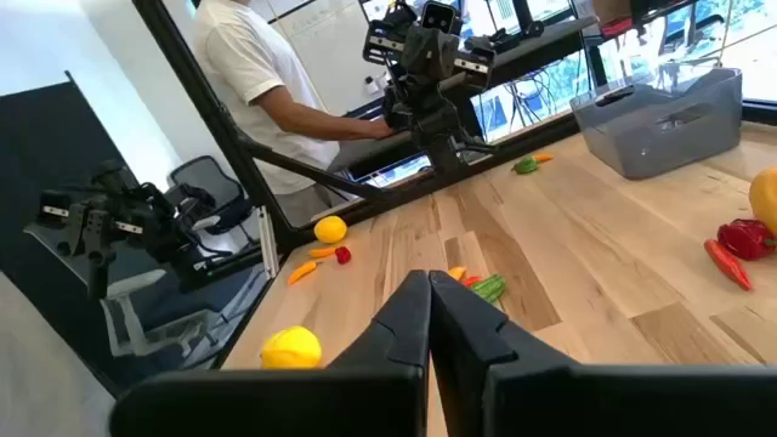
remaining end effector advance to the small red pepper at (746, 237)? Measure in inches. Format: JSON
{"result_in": 7.1}

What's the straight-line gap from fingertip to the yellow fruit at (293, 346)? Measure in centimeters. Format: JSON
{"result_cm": 32.5}

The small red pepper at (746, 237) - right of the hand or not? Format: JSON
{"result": true}

